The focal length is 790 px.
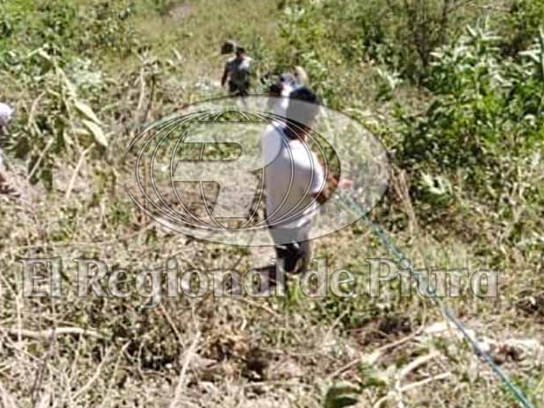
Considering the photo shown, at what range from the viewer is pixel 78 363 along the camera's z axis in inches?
128

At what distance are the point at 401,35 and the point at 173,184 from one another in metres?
6.07

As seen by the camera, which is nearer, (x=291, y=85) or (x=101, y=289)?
(x=101, y=289)

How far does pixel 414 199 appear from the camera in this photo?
5497 millimetres

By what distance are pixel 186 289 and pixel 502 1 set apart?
8210 millimetres

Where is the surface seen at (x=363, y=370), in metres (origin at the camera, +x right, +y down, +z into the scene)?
(0.32, 0.57, 2.75)

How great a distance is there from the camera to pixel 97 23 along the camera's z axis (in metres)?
9.32

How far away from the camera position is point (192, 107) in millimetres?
6780

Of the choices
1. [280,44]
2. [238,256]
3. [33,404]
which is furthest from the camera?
[280,44]

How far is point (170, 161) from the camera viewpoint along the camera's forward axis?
562cm

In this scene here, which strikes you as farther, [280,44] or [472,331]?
[280,44]

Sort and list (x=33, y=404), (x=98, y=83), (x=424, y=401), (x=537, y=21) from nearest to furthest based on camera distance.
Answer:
(x=33, y=404) → (x=424, y=401) → (x=98, y=83) → (x=537, y=21)

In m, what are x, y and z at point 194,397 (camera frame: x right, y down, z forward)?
(-0.33, 0.82, 3.36)

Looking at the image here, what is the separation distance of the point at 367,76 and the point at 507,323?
5.14 meters

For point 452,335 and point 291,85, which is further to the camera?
point 291,85

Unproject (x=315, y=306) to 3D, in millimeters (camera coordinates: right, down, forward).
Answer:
(212, 504, 3922)

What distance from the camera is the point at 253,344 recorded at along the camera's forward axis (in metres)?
3.65

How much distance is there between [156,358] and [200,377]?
215 mm

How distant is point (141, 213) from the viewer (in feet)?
13.8

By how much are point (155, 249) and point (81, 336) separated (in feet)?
1.74

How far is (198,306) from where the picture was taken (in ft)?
11.7

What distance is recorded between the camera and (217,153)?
21.3 feet

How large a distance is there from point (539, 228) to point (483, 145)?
0.90 meters
